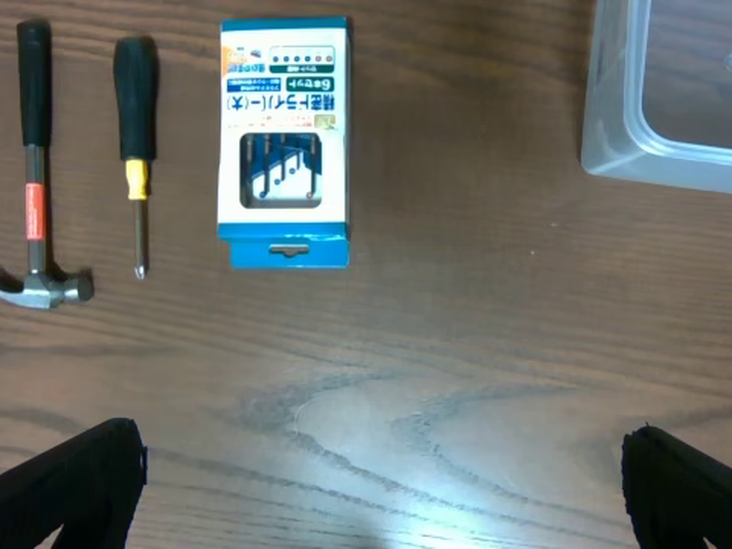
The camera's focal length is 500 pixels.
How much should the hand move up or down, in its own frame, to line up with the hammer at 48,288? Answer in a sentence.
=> For the arm to point straight at the hammer at 48,288, its up/down shift in the end effector's frame is 0.071 meters down.
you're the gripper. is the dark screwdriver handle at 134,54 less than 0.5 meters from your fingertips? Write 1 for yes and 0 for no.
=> 1
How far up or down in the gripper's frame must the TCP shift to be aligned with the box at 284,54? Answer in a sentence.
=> The up/down offset of the box at 284,54 from the tool axis, in the gripper frame, is 0.061 meters up.
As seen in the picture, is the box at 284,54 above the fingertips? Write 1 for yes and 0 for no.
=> 1.
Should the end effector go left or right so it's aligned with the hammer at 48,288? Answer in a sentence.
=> Aligning the TCP with the hammer at 48,288 requires a shift to the left.
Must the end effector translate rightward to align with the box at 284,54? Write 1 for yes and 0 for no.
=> 0
